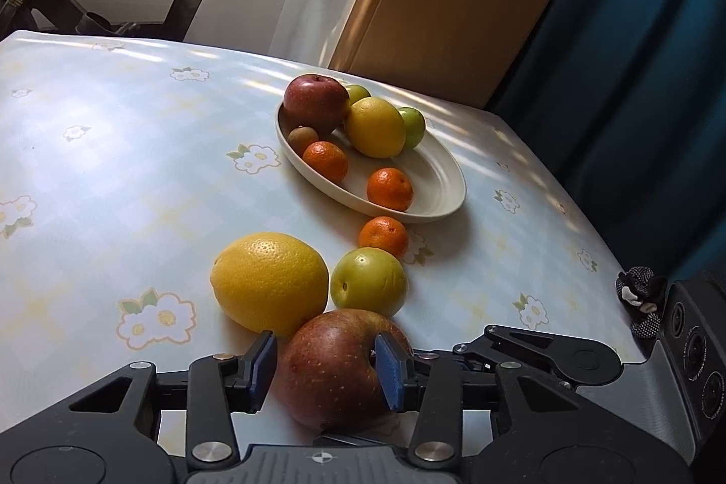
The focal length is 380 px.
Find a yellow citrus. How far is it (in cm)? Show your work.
Position in the image: (269, 279)
Opposite edges: (210, 274), (327, 291)
Apparent size = √((327 - 210)² + (291 - 274)²) = 118 px
Physical size ≈ 6.0 cm
Depth = focal length · physical size / apparent size = 380 · 6.0 / 118 = 19.3 cm
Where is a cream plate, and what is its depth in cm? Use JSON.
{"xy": [432, 169], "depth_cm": 38.7}
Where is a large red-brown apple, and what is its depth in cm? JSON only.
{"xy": [325, 382], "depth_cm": 14.7}
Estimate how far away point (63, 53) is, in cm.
33.5
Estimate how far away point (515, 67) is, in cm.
61.1
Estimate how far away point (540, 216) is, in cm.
43.8
